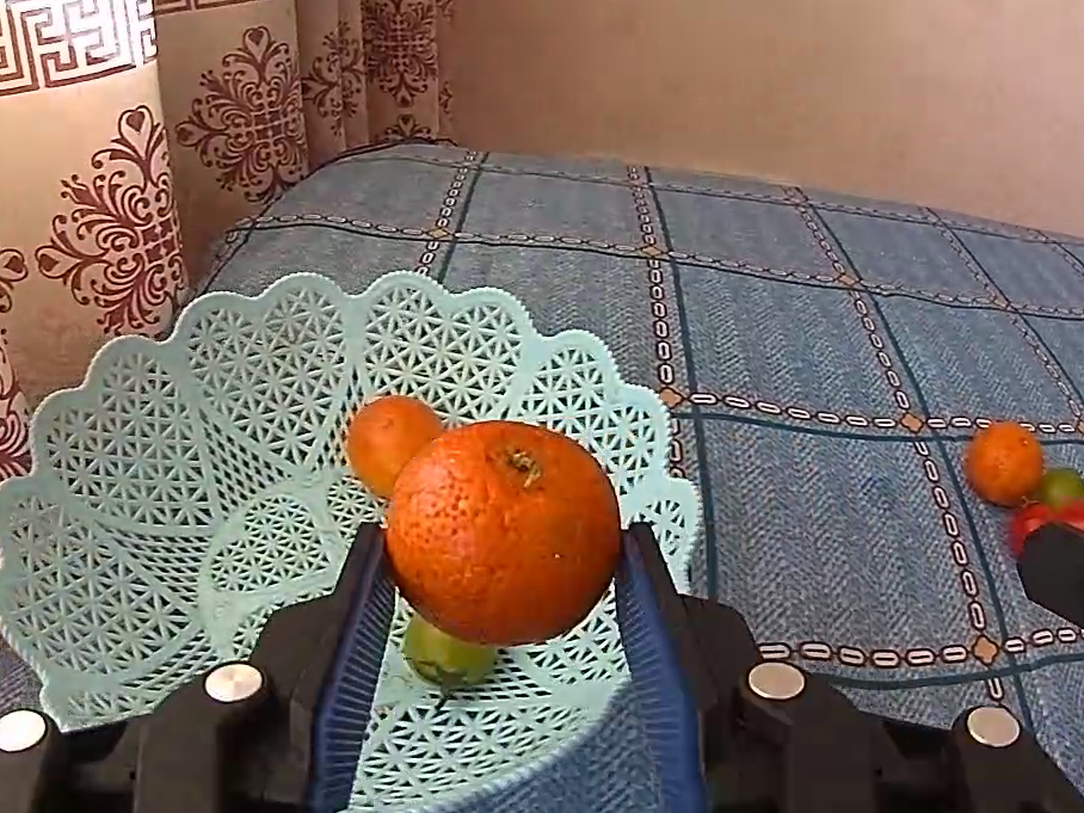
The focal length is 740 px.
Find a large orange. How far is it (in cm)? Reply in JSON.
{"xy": [503, 529], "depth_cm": 10.4}
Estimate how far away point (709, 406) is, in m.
0.321
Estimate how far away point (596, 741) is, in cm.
19.8
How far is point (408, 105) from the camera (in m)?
0.787
